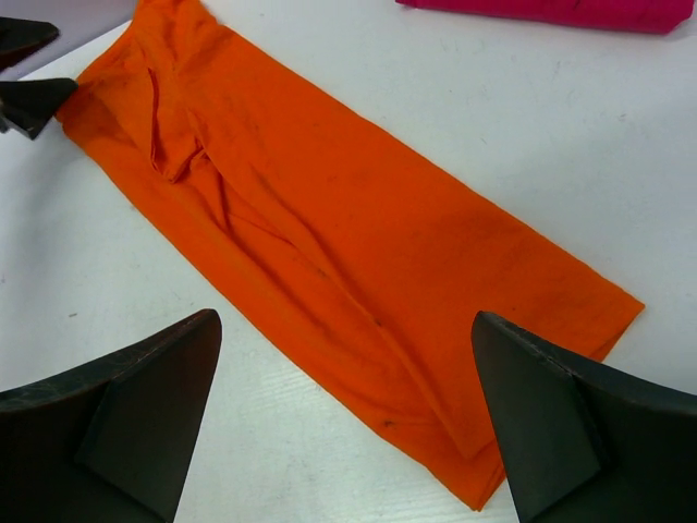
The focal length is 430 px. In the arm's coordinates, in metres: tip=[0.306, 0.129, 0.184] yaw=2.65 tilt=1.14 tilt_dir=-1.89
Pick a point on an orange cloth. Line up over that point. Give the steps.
Orange cloth: at (327, 218)
Going straight down, the gripper lands at: (426, 342)
Error right in the image ≈ -0.080 m
Error up in the image ≈ 0.105 m
Image right, in the arm's axes = (cos(yaw), sin(yaw)) = (cos(2.65), sin(2.65)) = (-0.882, 0.472)
Image up, in the arm's axes = (-sin(yaw), cos(yaw)) = (-0.472, -0.882)
Move = error right · image right + error up · image up = -0.080 · (-0.882, 0.472) + 0.105 · (-0.472, -0.882) = (0.021, -0.130) m
Target = tip + move = (0.306, 0.129) + (0.021, -0.130) = (0.327, -0.001) m
Distance to move = √(0.021² + (-0.130)²) = 0.132 m
Lined up to begin with (within 0.02 m)? 0.132 ≥ 0.02, so no
